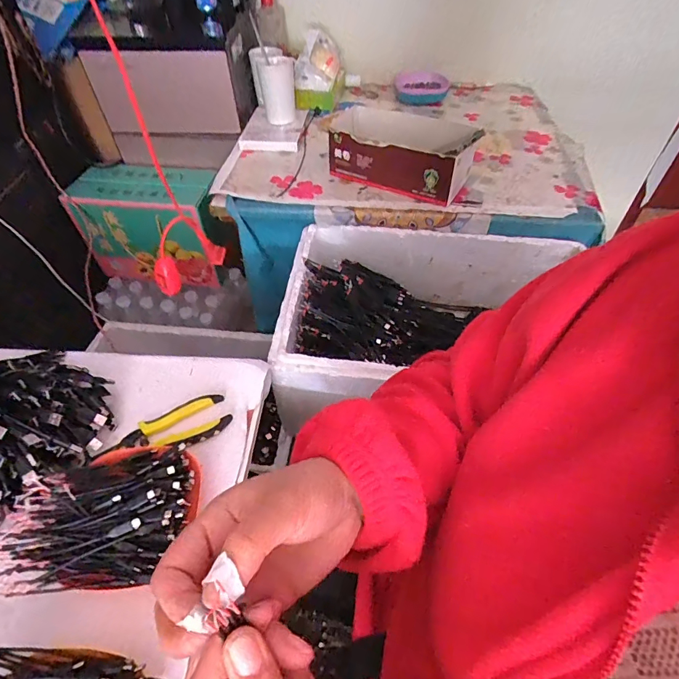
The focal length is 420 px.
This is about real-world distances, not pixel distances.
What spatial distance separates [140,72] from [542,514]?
0.988 m

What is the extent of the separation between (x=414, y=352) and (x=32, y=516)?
1.672 feet

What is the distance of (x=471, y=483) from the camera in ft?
0.951

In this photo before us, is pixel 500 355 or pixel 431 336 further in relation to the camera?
pixel 431 336

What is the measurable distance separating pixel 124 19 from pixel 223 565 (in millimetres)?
1132

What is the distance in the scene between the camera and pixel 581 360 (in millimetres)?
230

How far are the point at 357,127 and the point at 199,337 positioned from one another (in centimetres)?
56.6

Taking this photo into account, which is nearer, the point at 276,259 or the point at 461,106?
the point at 276,259

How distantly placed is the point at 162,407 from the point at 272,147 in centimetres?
61.3

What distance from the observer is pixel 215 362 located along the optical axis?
22.57 inches

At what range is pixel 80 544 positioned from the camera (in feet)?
1.266

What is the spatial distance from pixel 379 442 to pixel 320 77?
37.13 inches

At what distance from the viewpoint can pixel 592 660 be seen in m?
0.176

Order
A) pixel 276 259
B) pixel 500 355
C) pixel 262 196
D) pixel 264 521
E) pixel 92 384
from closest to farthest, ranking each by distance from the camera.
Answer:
pixel 264 521 < pixel 500 355 < pixel 92 384 < pixel 262 196 < pixel 276 259

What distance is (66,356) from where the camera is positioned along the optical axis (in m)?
0.581

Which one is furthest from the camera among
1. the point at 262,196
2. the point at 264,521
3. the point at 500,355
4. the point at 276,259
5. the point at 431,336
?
the point at 276,259

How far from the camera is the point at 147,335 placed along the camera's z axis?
982 millimetres

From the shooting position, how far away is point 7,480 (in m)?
0.438

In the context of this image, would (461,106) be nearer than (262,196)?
No

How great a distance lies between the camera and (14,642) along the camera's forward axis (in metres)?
0.380

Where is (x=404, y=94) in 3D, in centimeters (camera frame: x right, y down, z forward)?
(15.3, -57.6, 99.0)

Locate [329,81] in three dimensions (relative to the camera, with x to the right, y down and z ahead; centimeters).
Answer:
(-2.3, -58.1, 94.7)

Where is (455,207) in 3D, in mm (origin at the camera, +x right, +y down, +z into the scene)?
(211, -240, 769)
